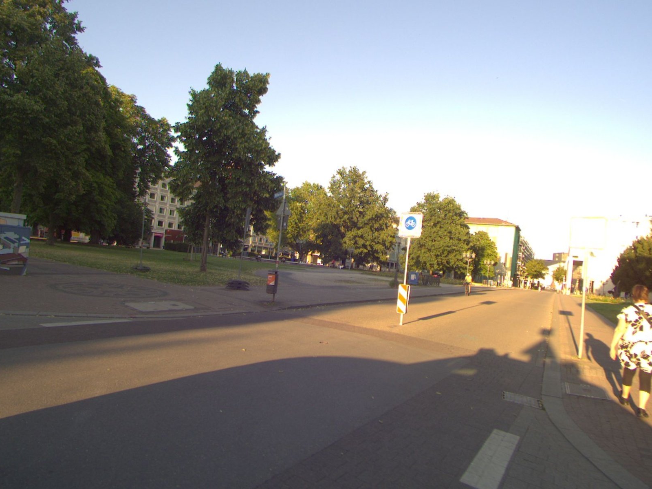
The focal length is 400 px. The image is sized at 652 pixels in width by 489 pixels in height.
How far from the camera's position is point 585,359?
352 inches

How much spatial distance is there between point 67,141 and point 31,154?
2.07m

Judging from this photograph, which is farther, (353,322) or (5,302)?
(353,322)

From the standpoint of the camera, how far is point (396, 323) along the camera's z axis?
11523 millimetres

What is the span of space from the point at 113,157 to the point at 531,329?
34286mm

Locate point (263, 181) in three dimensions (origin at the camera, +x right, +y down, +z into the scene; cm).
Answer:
(-269, -257, 1733)

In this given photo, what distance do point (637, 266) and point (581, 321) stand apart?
226ft

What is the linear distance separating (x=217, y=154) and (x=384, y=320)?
11.6 meters

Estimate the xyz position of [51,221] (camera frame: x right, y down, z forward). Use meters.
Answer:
(-21.51, -1.73, 31.53)

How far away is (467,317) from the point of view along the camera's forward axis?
1550 cm

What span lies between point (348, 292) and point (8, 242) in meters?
14.5

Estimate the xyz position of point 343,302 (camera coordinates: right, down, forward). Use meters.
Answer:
(0.67, 2.22, 15.79)

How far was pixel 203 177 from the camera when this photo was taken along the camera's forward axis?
55.8 ft

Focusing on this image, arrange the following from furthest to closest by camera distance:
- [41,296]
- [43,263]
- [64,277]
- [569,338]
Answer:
1. [43,263]
2. [64,277]
3. [569,338]
4. [41,296]

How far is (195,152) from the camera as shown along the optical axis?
17.3 meters

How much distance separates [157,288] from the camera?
1316 cm

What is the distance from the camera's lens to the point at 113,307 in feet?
29.4

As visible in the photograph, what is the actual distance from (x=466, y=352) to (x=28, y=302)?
30.7 ft

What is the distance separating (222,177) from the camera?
18.0 metres

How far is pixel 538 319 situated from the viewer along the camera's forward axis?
1849 centimetres

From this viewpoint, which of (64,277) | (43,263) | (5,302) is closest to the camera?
(5,302)

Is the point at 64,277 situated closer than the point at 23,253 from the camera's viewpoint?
No
